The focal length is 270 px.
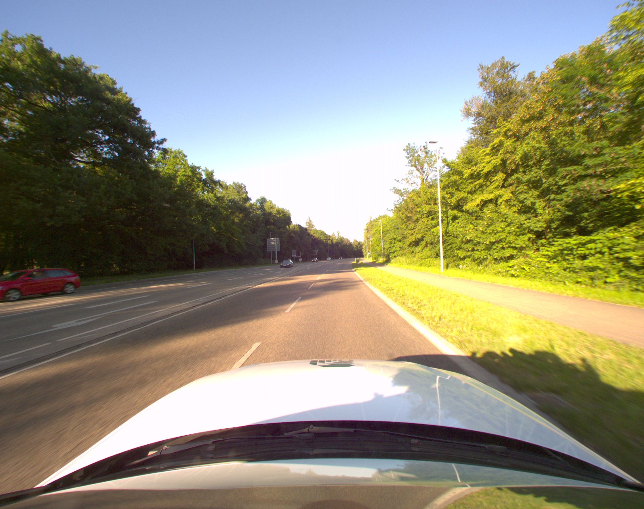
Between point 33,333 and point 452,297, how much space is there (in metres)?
12.1

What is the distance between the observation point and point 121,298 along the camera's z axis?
12082 millimetres

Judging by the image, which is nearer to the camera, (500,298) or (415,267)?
(500,298)

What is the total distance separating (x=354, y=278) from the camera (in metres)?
20.0

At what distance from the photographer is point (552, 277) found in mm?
10893

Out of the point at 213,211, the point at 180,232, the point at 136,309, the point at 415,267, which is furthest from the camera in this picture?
the point at 213,211

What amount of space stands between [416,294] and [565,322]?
5197mm

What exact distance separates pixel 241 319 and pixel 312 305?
259 cm

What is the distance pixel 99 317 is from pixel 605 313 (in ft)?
43.5

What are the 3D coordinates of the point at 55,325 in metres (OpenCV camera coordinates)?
(-6.64, 1.76, 6.82)

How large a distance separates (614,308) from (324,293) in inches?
359

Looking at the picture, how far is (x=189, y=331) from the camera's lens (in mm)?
6018

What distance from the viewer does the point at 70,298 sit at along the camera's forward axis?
13.3 metres

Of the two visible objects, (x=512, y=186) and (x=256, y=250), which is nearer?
(x=512, y=186)

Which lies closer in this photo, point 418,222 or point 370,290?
point 370,290

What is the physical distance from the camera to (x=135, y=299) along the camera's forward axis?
37.7ft

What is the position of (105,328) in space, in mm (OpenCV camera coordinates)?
(-5142, 1740, 6492)

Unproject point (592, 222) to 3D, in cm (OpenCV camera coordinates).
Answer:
(1464, -169, 1414)

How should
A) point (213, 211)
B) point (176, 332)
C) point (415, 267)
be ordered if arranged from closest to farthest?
point (176, 332) < point (415, 267) < point (213, 211)

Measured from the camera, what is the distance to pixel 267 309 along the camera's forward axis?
8.30 meters

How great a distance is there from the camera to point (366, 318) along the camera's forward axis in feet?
22.6

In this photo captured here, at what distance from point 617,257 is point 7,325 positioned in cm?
1953

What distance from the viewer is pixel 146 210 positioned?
2333cm
